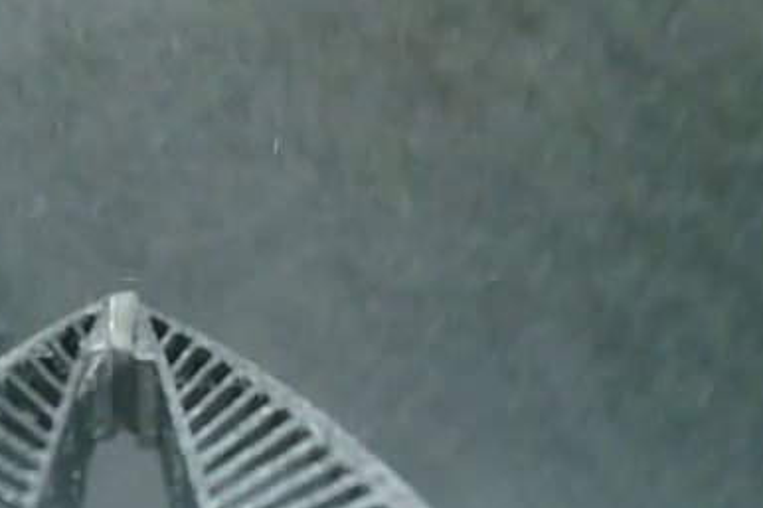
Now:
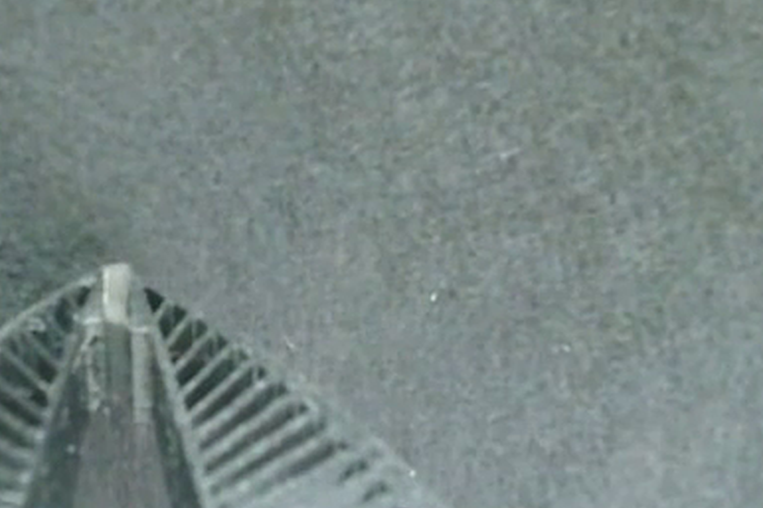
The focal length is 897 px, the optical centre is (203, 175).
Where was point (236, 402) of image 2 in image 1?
on the gripper
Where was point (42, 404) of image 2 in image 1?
on the gripper
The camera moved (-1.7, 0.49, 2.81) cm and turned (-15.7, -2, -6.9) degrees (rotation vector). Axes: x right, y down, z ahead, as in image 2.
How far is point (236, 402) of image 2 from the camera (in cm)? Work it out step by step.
Same point in image 1: it moves with the camera, so can't triangulate
Depth by eye ≈ 10.3 cm
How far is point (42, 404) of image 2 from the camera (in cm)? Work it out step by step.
Same point in image 1: it moves with the camera, so can't triangulate
Depth by eye ≈ 10.2 cm
